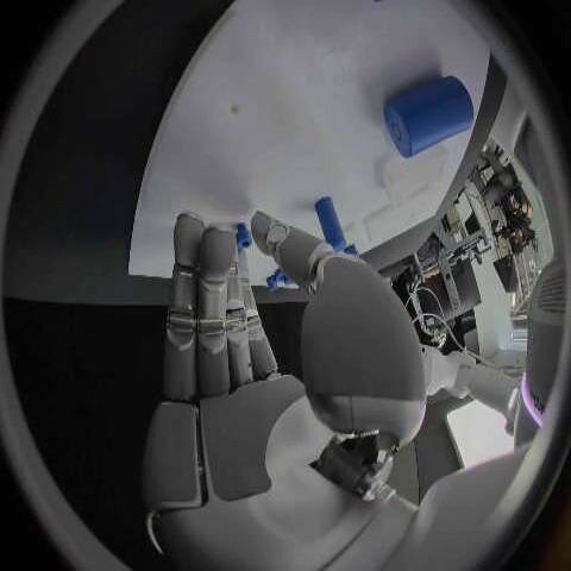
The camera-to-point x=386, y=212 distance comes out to 19.5 centimetres.
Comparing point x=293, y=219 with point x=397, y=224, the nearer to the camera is point x=293, y=219.
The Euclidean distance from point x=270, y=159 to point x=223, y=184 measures 3.6 centimetres.
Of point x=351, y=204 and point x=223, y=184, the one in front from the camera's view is point x=223, y=184.
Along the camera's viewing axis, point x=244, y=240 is 12.7 centimetres out.
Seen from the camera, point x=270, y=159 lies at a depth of 9.5 centimetres.
